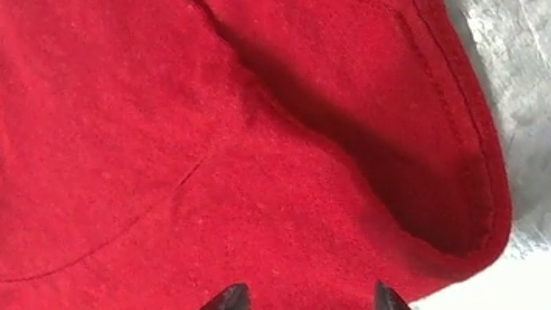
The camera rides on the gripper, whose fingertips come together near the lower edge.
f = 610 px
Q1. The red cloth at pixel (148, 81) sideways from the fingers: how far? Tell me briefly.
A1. It comes to 56 millimeters left.

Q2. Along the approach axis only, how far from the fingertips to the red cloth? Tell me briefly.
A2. Something like 83 millimeters.

